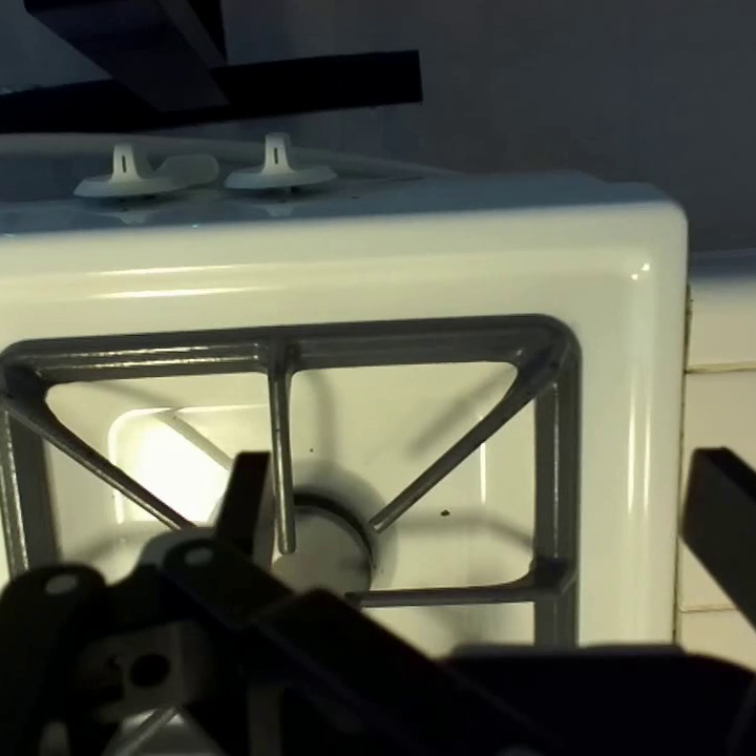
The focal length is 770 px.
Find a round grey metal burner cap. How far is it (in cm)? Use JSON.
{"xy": [328, 565], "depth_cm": 36.5}
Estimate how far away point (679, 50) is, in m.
1.163
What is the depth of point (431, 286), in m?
0.340
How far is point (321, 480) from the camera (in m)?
0.384
